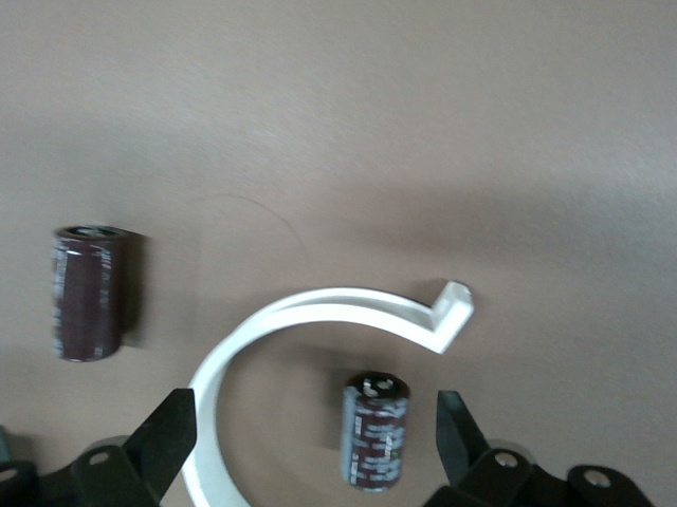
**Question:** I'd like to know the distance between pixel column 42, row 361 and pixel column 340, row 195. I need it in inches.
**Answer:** The distance of pixel column 42, row 361 from pixel column 340, row 195 is about 7.6 in.

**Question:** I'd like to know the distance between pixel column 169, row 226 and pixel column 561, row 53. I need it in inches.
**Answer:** The distance of pixel column 169, row 226 from pixel column 561, row 53 is about 7.6 in.

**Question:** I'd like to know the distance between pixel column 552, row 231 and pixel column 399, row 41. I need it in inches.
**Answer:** The distance of pixel column 552, row 231 from pixel column 399, row 41 is about 4.2 in.

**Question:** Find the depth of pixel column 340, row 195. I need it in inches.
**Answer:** From where the picture was taken, pixel column 340, row 195 is about 7.5 in away.

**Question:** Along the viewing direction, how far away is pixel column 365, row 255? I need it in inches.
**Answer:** Seen from the camera, pixel column 365, row 255 lies at a depth of 7.6 in.

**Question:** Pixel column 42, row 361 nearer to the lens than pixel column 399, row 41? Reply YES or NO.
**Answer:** NO

